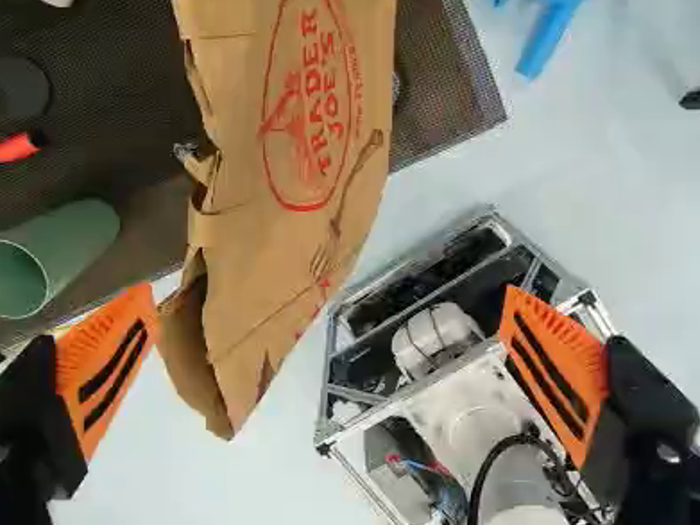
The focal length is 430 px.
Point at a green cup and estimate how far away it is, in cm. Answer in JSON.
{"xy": [17, 271], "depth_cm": 47.7}
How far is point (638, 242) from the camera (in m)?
1.214
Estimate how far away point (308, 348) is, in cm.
135.2
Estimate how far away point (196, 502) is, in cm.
154.6
